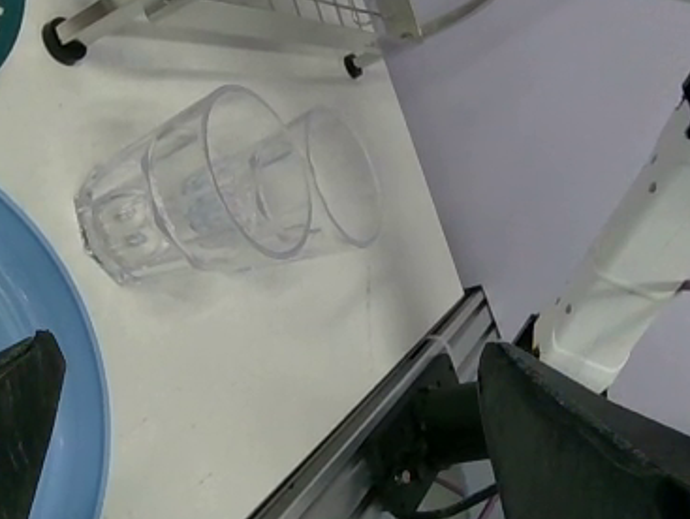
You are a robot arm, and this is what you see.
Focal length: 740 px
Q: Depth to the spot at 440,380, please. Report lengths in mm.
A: 671 mm
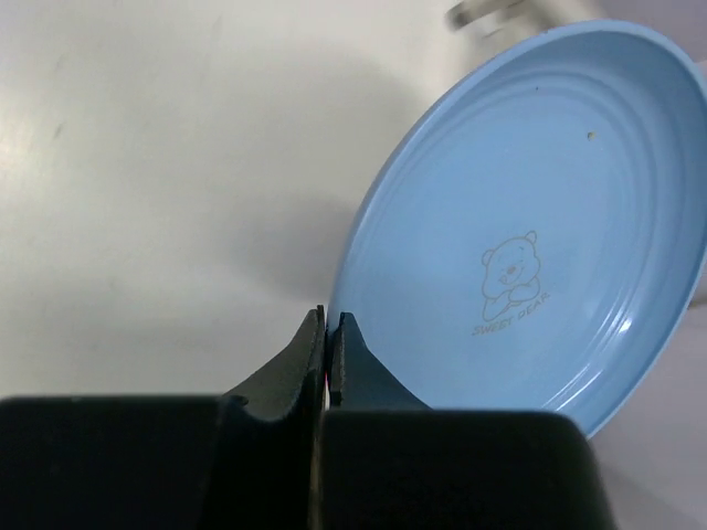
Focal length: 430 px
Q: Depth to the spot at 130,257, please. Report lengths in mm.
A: 294 mm
